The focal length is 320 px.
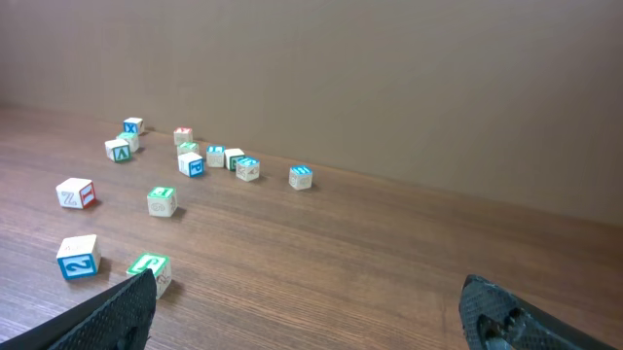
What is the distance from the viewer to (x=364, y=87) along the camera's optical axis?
1.875ft

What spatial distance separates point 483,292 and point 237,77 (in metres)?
0.62

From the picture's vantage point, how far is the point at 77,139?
2.087 feet

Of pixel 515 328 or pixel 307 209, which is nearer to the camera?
pixel 515 328

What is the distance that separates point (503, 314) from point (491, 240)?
462 millimetres

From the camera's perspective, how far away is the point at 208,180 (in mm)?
544

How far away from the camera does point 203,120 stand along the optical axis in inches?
27.07

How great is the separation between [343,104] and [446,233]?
28.9cm

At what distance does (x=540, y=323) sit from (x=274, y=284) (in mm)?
307

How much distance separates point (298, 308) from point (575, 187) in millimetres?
542

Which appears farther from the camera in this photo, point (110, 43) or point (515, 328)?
point (110, 43)

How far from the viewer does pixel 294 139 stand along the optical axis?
651 mm

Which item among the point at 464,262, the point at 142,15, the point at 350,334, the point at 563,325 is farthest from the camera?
the point at 142,15

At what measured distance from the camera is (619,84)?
47.2cm

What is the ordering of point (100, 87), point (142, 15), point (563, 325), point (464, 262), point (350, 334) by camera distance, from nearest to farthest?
1. point (563, 325)
2. point (350, 334)
3. point (464, 262)
4. point (142, 15)
5. point (100, 87)

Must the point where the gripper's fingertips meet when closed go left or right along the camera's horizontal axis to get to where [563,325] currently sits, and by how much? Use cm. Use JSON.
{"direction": "right", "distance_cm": 5.3}

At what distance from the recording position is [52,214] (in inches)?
16.18

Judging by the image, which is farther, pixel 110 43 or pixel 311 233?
pixel 110 43

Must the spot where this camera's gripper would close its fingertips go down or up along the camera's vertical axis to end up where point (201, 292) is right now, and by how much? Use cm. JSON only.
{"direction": "down", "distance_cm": 8.7}

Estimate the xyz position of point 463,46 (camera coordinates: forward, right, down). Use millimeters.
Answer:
(503, 249, -205)

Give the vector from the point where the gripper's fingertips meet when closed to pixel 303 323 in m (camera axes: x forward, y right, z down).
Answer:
(0.210, -0.005, 0.110)

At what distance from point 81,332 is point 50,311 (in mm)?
304

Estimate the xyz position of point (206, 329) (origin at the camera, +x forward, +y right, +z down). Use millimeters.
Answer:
(287, -93, 142)

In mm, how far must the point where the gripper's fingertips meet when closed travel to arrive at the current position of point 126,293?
49

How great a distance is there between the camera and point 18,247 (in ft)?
1.16

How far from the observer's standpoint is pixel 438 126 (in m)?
0.57

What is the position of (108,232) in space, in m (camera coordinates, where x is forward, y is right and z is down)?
(0.392, -0.250, 0.074)
